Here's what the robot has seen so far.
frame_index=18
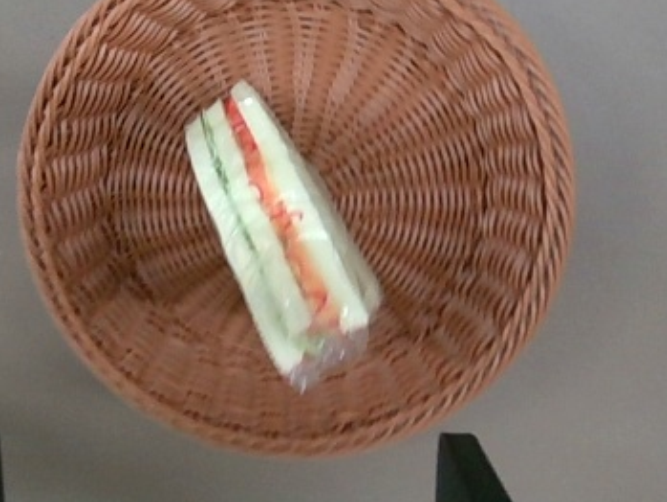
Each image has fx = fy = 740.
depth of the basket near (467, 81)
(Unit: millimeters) 402 millimetres
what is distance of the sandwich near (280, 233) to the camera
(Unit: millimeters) 351 millimetres
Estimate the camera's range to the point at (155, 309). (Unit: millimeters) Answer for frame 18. 451 millimetres
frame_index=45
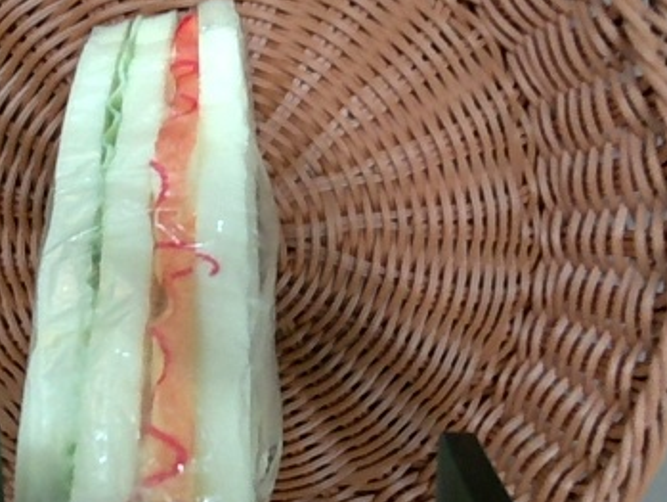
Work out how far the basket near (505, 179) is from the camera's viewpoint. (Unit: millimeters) 248 millimetres
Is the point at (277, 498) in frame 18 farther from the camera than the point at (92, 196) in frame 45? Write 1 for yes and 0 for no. 1
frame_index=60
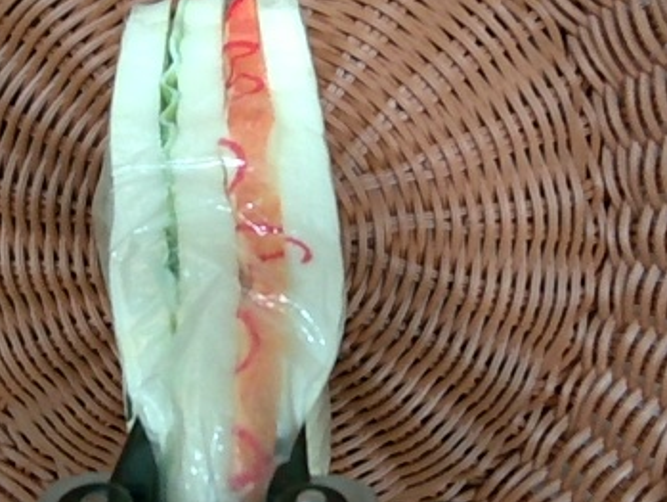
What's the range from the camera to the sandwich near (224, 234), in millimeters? 153 millimetres
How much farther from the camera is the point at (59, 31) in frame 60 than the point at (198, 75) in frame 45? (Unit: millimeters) 30 millimetres
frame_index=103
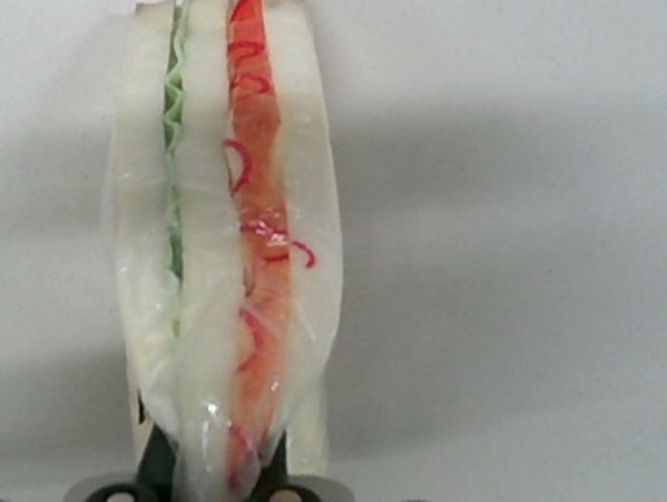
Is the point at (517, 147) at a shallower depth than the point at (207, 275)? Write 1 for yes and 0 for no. 0
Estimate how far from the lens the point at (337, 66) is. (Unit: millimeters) 222 millimetres
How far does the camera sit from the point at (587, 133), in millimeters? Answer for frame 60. 229 millimetres
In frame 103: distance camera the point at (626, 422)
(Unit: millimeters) 276 millimetres
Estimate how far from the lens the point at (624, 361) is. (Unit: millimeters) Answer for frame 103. 269 millimetres
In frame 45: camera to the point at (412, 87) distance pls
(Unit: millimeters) 238 millimetres
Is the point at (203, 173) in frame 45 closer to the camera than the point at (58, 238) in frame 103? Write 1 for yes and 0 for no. 1
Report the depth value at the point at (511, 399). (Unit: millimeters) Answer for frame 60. 243 millimetres
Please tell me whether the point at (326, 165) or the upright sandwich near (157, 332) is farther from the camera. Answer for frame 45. the point at (326, 165)
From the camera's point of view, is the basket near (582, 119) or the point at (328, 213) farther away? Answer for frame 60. the basket near (582, 119)
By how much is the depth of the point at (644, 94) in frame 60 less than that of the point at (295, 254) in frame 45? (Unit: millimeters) 46 millimetres
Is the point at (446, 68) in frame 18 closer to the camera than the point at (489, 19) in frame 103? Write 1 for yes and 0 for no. 0
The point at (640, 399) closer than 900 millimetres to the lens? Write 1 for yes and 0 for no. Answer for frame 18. 1
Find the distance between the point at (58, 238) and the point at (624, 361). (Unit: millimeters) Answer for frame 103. 196 millimetres
